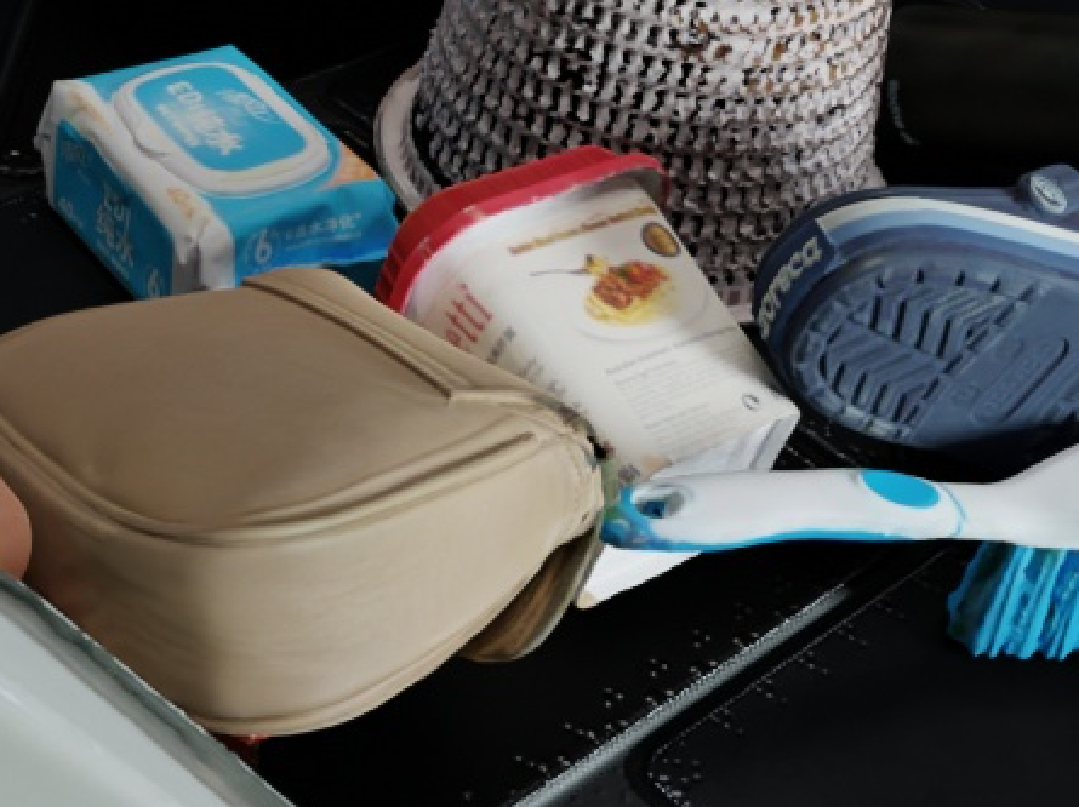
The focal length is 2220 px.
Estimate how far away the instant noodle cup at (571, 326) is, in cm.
76.6
